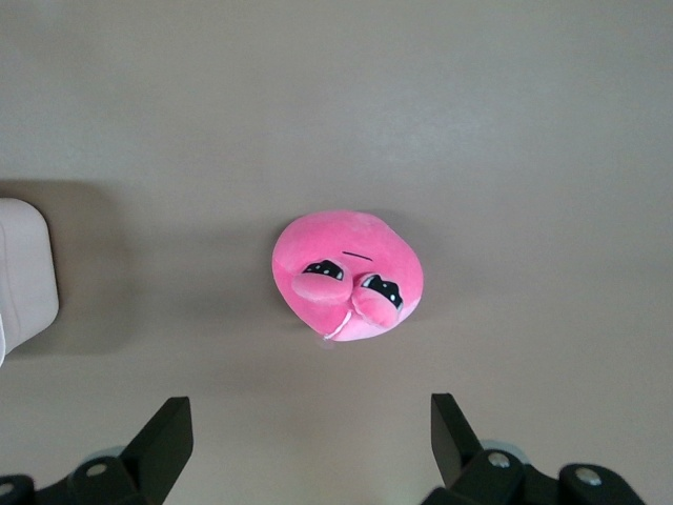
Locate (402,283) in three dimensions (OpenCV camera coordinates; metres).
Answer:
(0.072, 0.033, 0.463)

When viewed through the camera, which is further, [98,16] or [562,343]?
[562,343]

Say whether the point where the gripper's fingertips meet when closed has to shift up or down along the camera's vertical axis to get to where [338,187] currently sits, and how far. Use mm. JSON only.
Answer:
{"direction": "up", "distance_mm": 150}

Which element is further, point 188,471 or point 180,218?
point 188,471

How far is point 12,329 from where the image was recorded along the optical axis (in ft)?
1.62

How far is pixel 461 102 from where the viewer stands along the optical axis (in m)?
0.53

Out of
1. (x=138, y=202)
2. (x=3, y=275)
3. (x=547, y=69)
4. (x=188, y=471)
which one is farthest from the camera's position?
(x=188, y=471)

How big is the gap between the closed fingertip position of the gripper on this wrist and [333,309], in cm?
27.7

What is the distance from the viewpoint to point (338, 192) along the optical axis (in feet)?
1.82

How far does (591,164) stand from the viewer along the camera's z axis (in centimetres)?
53.7

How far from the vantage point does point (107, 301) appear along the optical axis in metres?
0.60

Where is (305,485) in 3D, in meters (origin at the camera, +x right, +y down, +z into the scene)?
(-0.054, 0.373, 0.651)

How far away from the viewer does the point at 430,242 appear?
22.26 inches

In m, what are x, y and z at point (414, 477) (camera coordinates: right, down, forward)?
(0.120, 0.354, 0.641)

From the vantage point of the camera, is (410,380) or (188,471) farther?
(188,471)

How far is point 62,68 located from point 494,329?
2.278ft

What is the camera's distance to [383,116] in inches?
21.03

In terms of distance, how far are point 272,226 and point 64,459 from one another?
522mm

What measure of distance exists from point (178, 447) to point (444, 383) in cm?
52.5

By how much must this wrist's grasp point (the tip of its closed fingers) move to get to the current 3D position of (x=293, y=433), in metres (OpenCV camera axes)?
(-0.060, 0.221, 0.469)

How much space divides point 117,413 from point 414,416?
1.531 feet

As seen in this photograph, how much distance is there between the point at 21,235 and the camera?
51.0 centimetres

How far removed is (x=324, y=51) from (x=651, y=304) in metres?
0.57

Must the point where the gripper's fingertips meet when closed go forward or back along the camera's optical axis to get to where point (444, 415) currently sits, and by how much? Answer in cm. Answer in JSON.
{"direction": "back", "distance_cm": 3.3}

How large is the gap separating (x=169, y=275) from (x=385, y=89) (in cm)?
39.6

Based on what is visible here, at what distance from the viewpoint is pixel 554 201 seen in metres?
0.55

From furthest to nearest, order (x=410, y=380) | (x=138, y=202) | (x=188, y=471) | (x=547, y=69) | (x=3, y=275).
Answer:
(x=188, y=471), (x=410, y=380), (x=138, y=202), (x=547, y=69), (x=3, y=275)
